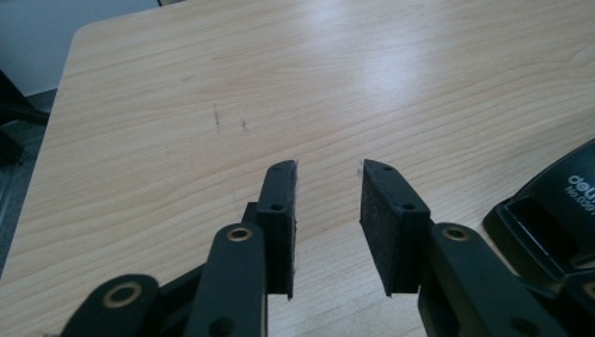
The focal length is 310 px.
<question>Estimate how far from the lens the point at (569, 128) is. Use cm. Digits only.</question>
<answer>21.8</answer>
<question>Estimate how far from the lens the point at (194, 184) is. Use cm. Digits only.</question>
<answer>21.7</answer>
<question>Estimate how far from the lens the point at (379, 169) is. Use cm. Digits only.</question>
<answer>9.7</answer>
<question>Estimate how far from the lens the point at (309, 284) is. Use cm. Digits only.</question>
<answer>16.5</answer>
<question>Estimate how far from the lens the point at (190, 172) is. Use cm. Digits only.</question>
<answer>22.6</answer>
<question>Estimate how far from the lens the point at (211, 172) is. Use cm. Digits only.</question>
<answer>22.4</answer>
